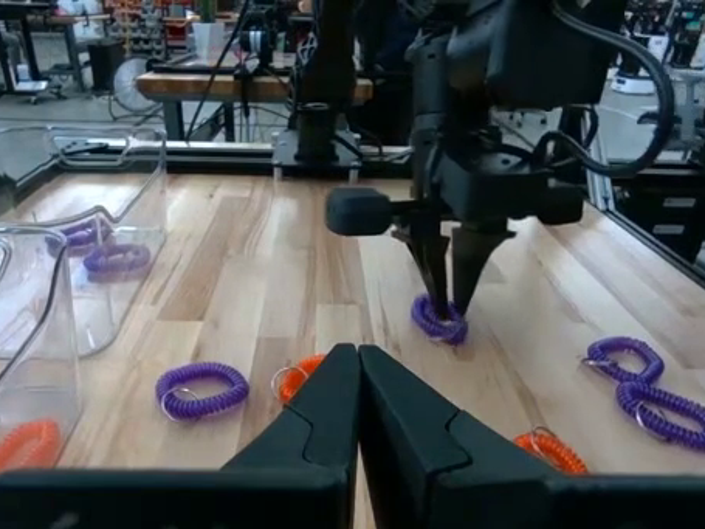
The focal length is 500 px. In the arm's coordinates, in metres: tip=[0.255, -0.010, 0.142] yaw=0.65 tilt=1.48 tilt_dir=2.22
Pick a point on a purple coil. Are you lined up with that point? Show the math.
Purple coil: at (443, 331)
Going straight down, the gripper lands: below the picture
Error right in the picture ~ 0.084 m
Error up in the picture ~ 0.233 m
Picture right, in the arm's axes = (cos(yaw), sin(yaw)) = (cos(0.65), sin(0.65)) = (0.796, 0.605)
Picture up, in the arm's axes = (-sin(yaw), cos(yaw)) = (-0.605, 0.796)
Move = error right * picture right + error up * picture up = 0.084 * (0.796, 0.605) + 0.233 * (-0.605, 0.796) = (-0.074, 0.236) m
New position = tip + move = (0.255, -0.010) + (-0.074, 0.236) = (0.181, 0.226) m
Distance to move = sqrt((-0.074)**2 + 0.236**2) = 0.247 m
Lined up (within 0.02 m)? 0.247 >= 0.02, so no
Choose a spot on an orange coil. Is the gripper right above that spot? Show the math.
Orange coil: at (550, 444)
Going straight down, the gripper lands: below the picture
Error right in the picture ~ 0.118 m
Error up in the picture ~ 0.119 m
Picture right, in the arm's axes = (cos(yaw), sin(yaw)) = (cos(0.65), sin(0.65)) = (0.796, 0.605)
Picture up, in the arm's axes = (-sin(yaw), cos(yaw)) = (-0.605, 0.796)
Move = error right * picture right + error up * picture up = 0.118 * (0.796, 0.605) + 0.119 * (-0.605, 0.796) = (0.022, 0.166) m
New position = tip + move = (0.255, -0.010) + (0.022, 0.166) = (0.277, 0.156) m
Distance to move = sqrt(0.022**2 + 0.166**2) = 0.167 m
Lined up (within 0.02 m)? 0.167 >= 0.02, so no
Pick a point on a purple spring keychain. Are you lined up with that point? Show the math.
Purple spring keychain: at (185, 410)
Going straight down, the gripper lands: below the picture
Error right in the picture ~ -0.086 m
Error up in the picture ~ 0.142 m
Picture right, in the arm's axes = (cos(yaw), sin(yaw)) = (cos(0.65), sin(0.65)) = (0.796, 0.605)
Picture up, in the arm's axes = (-sin(yaw), cos(yaw)) = (-0.605, 0.796)
Move = error right * picture right + error up * picture up = -0.086 * (0.796, 0.605) + 0.142 * (-0.605, 0.796) = (-0.154, 0.061) m
New position = tip + move = (0.255, -0.010) + (-0.154, 0.061) = (0.101, 0.051) m
Distance to move = sqrt((-0.154)**2 + 0.061**2) = 0.166 m
Lined up (within 0.02 m)? 0.166 >= 0.02, so no
